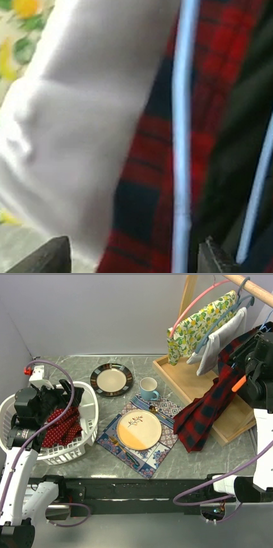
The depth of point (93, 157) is 299 millimeters.
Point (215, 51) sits 311 millimeters from the camera.
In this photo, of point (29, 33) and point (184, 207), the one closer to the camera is point (184, 207).
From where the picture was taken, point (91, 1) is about 302 millimeters away.
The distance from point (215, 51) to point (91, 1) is 79 millimeters.
